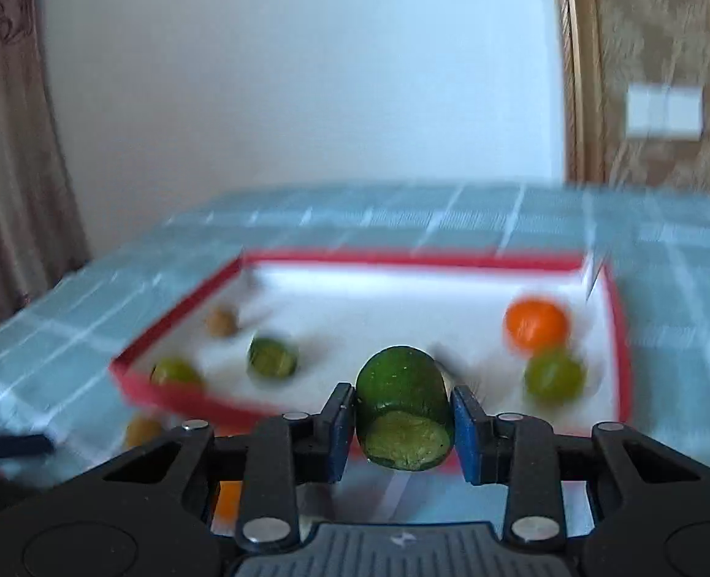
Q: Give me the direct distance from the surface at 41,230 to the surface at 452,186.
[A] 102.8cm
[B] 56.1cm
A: A
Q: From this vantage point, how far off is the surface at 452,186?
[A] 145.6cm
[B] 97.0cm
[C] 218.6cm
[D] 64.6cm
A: D
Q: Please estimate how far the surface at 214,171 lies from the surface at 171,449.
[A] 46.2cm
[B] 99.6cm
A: B
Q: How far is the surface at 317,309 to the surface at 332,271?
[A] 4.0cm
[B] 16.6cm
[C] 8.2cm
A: A
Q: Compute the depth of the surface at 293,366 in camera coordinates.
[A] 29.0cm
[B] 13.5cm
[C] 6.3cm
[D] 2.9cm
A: A
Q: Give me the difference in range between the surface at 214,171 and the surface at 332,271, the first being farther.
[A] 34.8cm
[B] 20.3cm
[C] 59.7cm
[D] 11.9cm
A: C
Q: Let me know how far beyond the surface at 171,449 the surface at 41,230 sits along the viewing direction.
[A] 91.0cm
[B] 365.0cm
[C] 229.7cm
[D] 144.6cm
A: A
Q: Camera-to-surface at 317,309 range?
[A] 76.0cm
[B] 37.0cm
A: B
